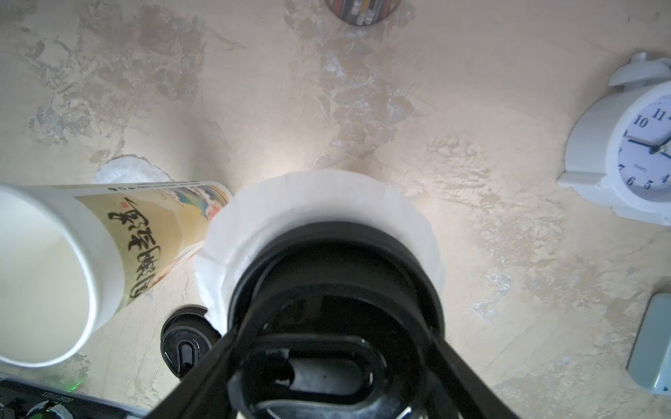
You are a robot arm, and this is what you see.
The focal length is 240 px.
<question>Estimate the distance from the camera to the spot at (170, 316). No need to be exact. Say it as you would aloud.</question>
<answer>twelve inches</answer>
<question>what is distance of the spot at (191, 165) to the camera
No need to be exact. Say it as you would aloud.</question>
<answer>eleven inches</answer>
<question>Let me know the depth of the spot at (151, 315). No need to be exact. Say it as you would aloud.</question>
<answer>twelve inches</answer>
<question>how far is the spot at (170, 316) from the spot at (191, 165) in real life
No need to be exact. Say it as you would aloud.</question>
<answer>seven inches</answer>
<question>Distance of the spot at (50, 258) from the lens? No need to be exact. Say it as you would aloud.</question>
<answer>five inches</answer>
